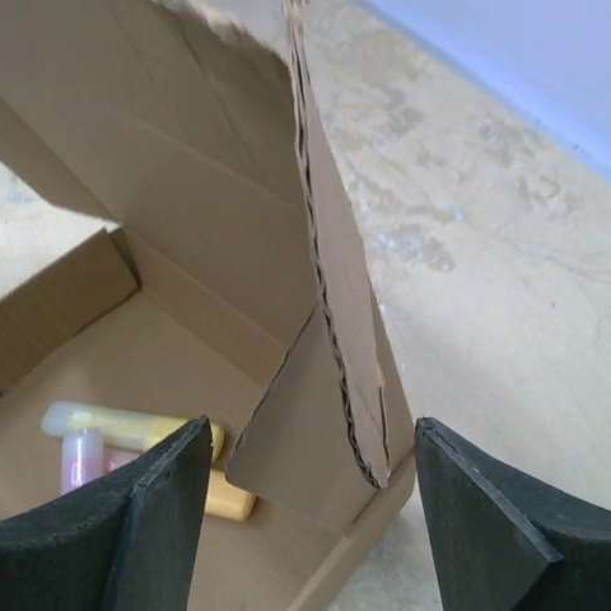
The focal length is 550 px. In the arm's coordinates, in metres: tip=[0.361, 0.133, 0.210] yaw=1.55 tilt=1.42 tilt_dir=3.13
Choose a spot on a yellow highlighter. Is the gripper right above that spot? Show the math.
Yellow highlighter: at (133, 429)
Going straight down, the gripper lands at: (320, 558)
Gap right in the image: about -0.115 m
Gap up in the image: about 0.070 m
Image right, in the arm's axes = (cos(yaw), sin(yaw)) = (cos(1.55), sin(1.55)) = (0.021, 1.000)
Image up, in the arm's axes = (-sin(yaw), cos(yaw)) = (-1.000, 0.021)
Move = gap right * image right + gap up * image up = -0.115 * (0.021, 1.000) + 0.070 * (-1.000, 0.021) = (-0.072, -0.114) m
Goal = tip + move = (0.361, 0.133) + (-0.072, -0.114) = (0.289, 0.019) m
Length of the move = sqrt((-0.072)^2 + (-0.114)^2) = 0.135 m
Lined up (within 0.02 m)? 0.135 >= 0.02, so no
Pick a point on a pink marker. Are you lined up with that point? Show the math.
Pink marker: at (83, 439)
Going straight down, the gripper lands at: (320, 558)
Gap right in the image: about -0.142 m
Gap up in the image: about 0.062 m
Image right, in the arm's axes = (cos(yaw), sin(yaw)) = (cos(1.55), sin(1.55)) = (0.021, 1.000)
Image up, in the arm's axes = (-sin(yaw), cos(yaw)) = (-1.000, 0.021)
Move = gap right * image right + gap up * image up = -0.142 * (0.021, 1.000) + 0.062 * (-1.000, 0.021) = (-0.065, -0.141) m
Goal = tip + move = (0.361, 0.133) + (-0.065, -0.141) = (0.296, -0.008) m
Length of the move = sqrt((-0.065)^2 + (-0.141)^2) = 0.155 m
Lined up (within 0.02 m)? 0.155 >= 0.02, so no
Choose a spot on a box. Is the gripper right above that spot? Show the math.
Box: at (204, 315)
Going straight down, the gripper lands at: (320, 558)
Gap right in the image: about -0.079 m
Gap up in the image: about 0.147 m
Image right, in the arm's axes = (cos(yaw), sin(yaw)) = (cos(1.55), sin(1.55)) = (0.021, 1.000)
Image up, in the arm's axes = (-sin(yaw), cos(yaw)) = (-1.000, 0.021)
Move = gap right * image right + gap up * image up = -0.079 * (0.021, 1.000) + 0.147 * (-1.000, 0.021) = (-0.149, -0.076) m
Goal = tip + move = (0.361, 0.133) + (-0.149, -0.076) = (0.212, 0.057) m
Length of the move = sqrt((-0.149)^2 + (-0.076)^2) = 0.167 m
Lined up (within 0.02 m)? 0.167 >= 0.02, so no
